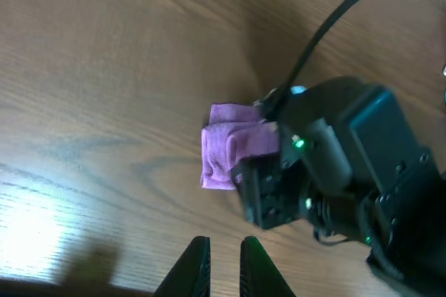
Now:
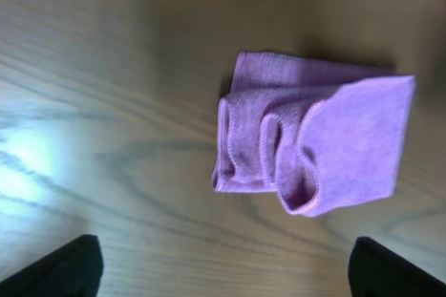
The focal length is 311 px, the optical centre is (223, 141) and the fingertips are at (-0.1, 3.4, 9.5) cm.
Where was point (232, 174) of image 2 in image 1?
[211, 175]
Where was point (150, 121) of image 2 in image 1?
[161, 145]
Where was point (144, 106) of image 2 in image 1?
[158, 136]
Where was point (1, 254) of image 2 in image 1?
[70, 229]
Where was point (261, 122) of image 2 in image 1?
[226, 141]
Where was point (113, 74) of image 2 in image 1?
[141, 118]
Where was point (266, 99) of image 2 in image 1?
[228, 128]
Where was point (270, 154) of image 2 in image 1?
[234, 160]
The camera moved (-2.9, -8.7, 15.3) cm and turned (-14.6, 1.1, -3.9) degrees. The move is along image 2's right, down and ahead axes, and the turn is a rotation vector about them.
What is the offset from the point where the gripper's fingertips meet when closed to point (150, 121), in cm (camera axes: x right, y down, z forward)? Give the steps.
Match in image 1: (161, 145)
Lens distortion: small
With the camera's turn undone = (161, 145) rotated by (14.6, -1.1, 3.9) degrees = (155, 59)
Shift in y = 59 − 121 = -62 px
Pixels from centre = 59 − 141 = -82 px
Depth = (focal length × move down − pixels from centre × move ahead) / shift = (311 × (-8.7) − (-82) × 15.3) / (-62) = (-2705.7 − (-1254.6)) / (-62) = -1451.1 / (-62) = 23.4 cm
Right of the camera = (x − centre x) × depth / focal length = (150 − 223) × 23.4 / 311 = -5.5 cm
Down from the camera = (y − centre y) × depth / focal length = (121 − 141) × 23.4 / 311 = -1.5 cm
Offset = (right, down, depth) − fingertips = (-5.5, -1.5, 23.4) − (-0.1, 3.4, 9.5) = (-5.4, -4.9, 13.9) cm
Between the fingers? no
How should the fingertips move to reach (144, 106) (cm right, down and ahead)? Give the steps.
Match in image 1: (158, 136)
Lens distortion: small
With the camera's turn undone = (158, 136) rotated by (14.6, -1.1, 3.9) degrees = (152, 50)
Shift in y = 50 − 106 = -56 px
Pixels from centre = 50 − 141 = -91 px
Depth = (focal length × move down − pixels from centre × move ahead) / shift = (311 × (-8.7) − (-91) × 15.3) / (-56) = (-2705.7 − (-1392.3)) / (-56) = -1313.4 / (-56) = 23.5 cm
Right of the camera = (x − centre x) × depth / focal length = (144 − 223) × 23.5 / 311 = -6.0 cm
Down from the camera = (y − centre y) × depth / focal length = (106 − 141) × 23.5 / 311 = -2.6 cm
Offset = (right, down, depth) − fingertips = (-6.0, -2.6, 23.5) − (-0.1, 3.4, 9.5) = (-5.9, -6.0, 14.0) cm
Between the fingers? no
